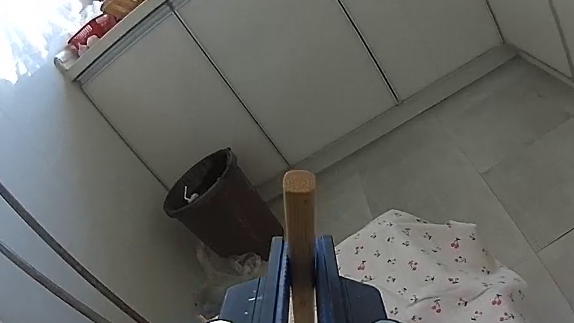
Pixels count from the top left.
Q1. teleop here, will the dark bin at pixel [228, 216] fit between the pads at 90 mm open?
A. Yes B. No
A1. B

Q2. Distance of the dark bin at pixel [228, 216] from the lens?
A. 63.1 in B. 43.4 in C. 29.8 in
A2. B

